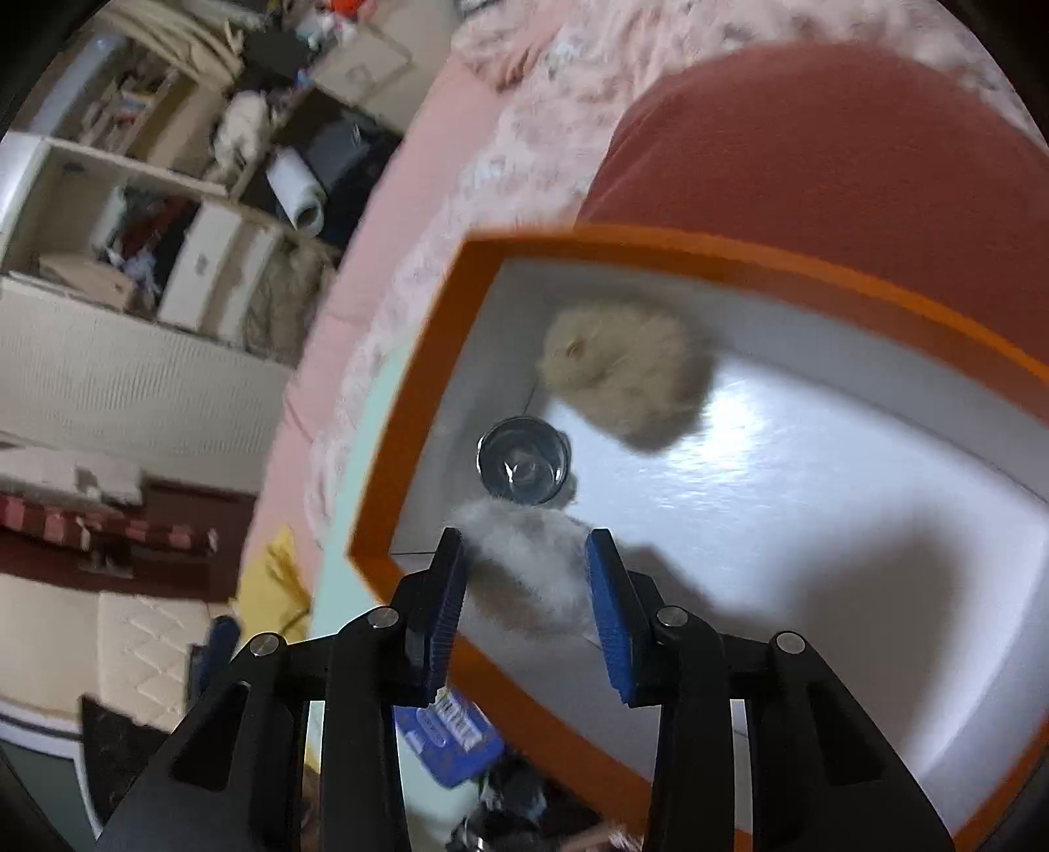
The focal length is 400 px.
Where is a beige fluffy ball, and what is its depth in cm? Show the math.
Pixel: (617, 362)
Edges: (611, 433), (615, 304)
Size in pixels = √((615 − 611)² + (433 − 304)²) = 129 px
True size ≈ 4.0 cm
Distance = focal length × true size ÷ size in pixels = 400 × 4.0 ÷ 129 = 12.4 cm
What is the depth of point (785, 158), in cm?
7.8
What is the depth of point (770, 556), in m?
0.103
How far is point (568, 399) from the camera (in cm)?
12.7
